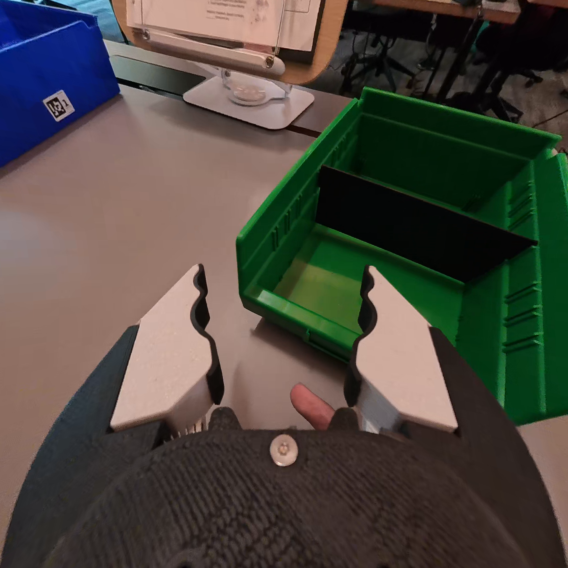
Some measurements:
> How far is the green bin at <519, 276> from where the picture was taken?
199 millimeters
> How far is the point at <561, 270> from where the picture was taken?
167 millimeters
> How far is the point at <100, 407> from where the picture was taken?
61 millimeters
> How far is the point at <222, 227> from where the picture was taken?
301 millimeters
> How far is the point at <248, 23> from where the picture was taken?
309 millimeters
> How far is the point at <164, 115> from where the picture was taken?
434 millimeters
